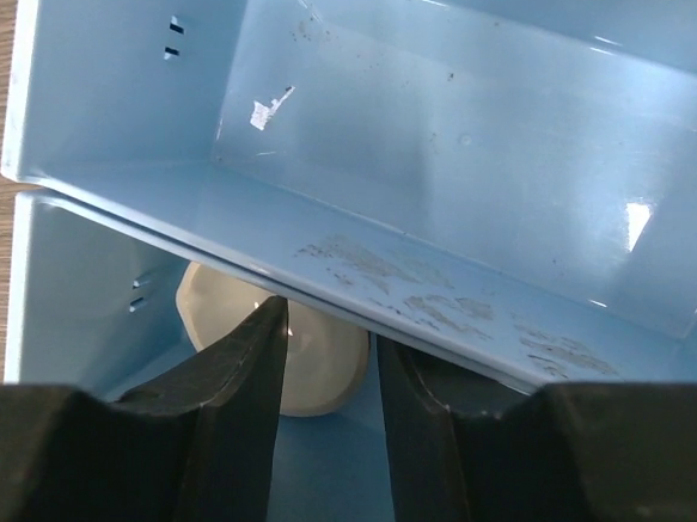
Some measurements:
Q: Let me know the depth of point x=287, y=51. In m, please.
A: About 0.147 m
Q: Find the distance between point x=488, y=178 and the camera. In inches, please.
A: About 5.6 in
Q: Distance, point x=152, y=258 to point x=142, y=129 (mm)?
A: About 40 mm
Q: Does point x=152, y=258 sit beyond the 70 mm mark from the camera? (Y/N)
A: Y
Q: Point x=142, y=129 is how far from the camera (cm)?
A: About 12.0 cm
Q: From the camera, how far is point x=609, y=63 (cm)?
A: About 12.7 cm
